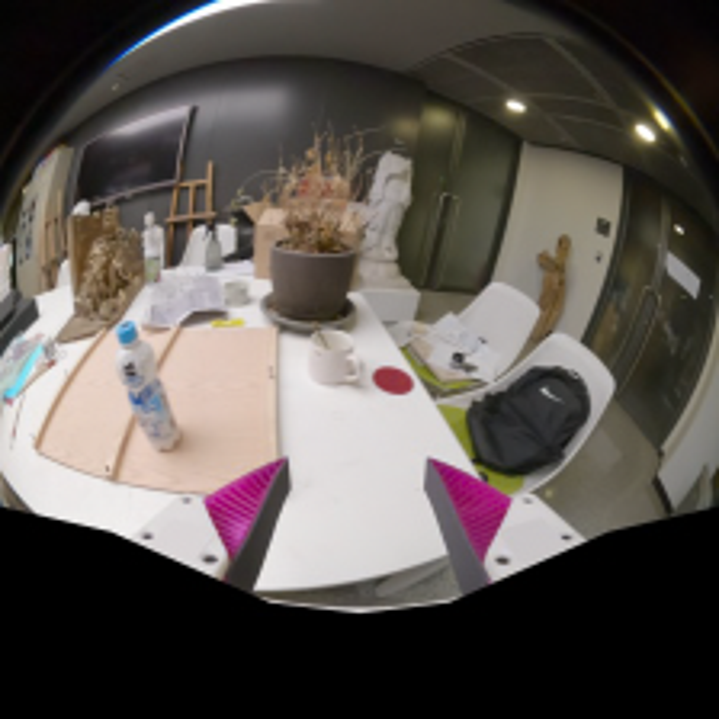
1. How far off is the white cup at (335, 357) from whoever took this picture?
20.4 inches
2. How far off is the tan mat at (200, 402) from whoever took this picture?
17.5 inches
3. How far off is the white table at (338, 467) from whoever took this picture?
15.7 inches
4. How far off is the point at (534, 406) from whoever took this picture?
30.6 inches
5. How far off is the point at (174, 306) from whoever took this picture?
28.4 inches
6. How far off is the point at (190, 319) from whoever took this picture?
26.9 inches
